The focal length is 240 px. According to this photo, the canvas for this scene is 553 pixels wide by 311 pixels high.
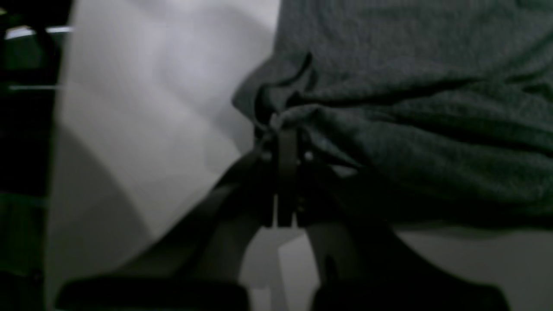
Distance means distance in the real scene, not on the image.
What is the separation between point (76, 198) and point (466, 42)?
357mm

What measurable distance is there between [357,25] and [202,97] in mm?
146

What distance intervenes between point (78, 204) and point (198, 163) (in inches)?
4.48

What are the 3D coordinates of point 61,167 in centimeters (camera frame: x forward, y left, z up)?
(20.7, 19.6, -0.8)

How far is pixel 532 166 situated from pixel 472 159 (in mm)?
42

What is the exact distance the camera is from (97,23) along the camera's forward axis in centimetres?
21.8

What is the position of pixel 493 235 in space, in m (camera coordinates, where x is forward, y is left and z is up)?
(0.176, -0.162, -0.059)

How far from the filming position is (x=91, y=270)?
0.198m

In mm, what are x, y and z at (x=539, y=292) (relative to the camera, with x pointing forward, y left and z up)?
(171, -195, -101)

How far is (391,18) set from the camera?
19.6 cm

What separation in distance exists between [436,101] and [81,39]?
319 mm

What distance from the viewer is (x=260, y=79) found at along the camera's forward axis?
0.187 meters

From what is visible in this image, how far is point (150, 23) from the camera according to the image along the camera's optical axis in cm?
21.5

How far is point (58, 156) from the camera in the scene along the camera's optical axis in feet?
0.684

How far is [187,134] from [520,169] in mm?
262

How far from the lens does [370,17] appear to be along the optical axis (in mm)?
197

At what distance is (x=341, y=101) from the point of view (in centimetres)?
18.7

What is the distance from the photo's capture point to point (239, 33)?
0.684 feet
